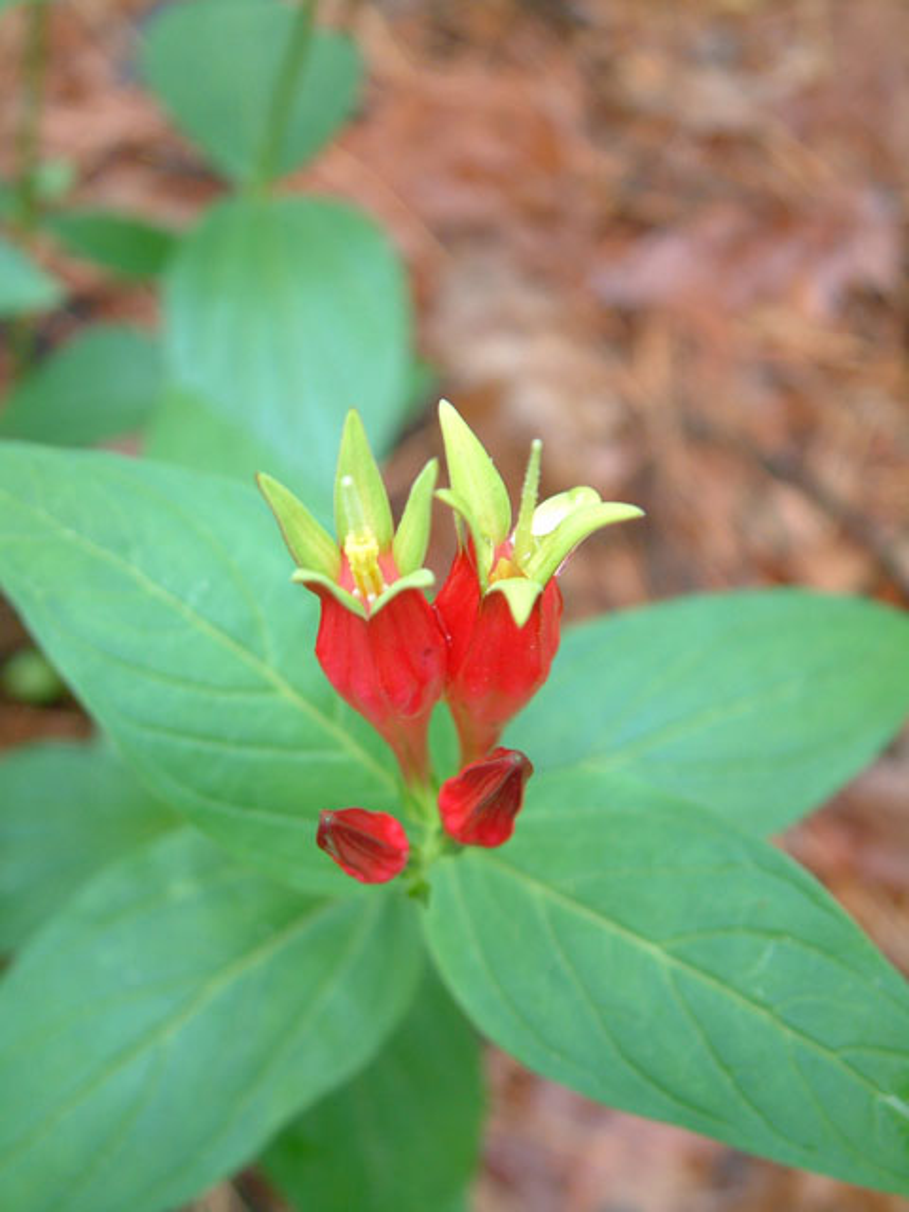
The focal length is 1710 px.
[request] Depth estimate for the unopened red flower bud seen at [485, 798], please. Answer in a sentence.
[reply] I'd say 0.176 m.
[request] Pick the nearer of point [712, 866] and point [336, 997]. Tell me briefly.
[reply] point [712, 866]
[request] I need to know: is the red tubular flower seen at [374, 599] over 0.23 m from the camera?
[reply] No.
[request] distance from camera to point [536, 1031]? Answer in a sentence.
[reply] The camera is 0.180 m from point [536, 1031].
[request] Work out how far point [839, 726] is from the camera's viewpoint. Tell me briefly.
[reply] Somewhere near 0.227 m.
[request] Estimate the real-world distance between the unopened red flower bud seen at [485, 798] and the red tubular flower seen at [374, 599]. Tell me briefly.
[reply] 0.023 m or so.
